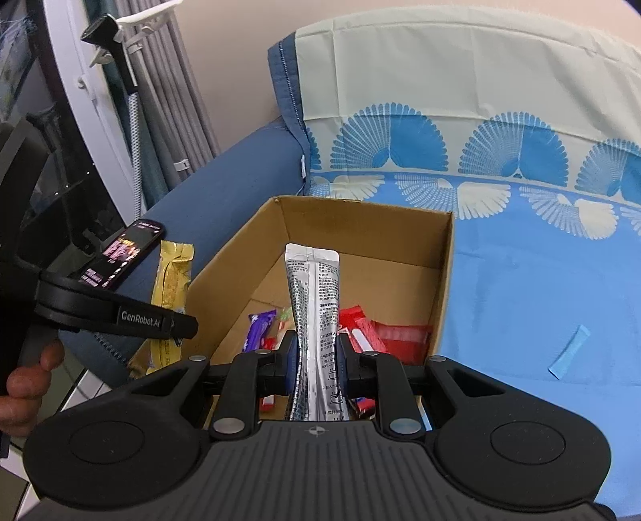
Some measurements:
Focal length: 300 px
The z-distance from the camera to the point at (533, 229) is 47.3 centimetres.
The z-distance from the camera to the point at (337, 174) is 70.1 centimetres.
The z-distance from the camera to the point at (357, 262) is 46.9 centimetres.
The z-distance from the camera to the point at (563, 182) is 49.1 centimetres.
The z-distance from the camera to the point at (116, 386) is 27.7 centimetres.
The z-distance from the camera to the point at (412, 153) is 61.3 centimetres.
